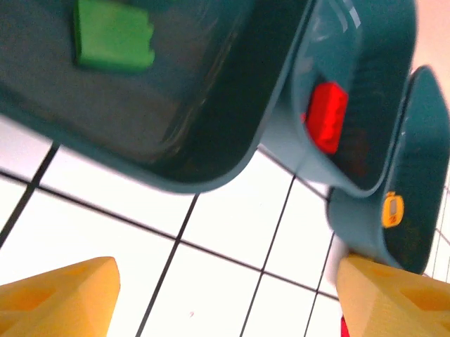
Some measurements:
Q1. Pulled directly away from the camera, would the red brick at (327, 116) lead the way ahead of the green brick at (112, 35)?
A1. yes

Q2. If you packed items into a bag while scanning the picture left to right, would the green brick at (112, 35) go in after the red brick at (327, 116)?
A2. no

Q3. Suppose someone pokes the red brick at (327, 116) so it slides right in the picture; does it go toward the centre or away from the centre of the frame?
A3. away from the centre

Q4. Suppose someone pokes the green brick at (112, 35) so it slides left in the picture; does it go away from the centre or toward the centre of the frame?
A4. away from the centre

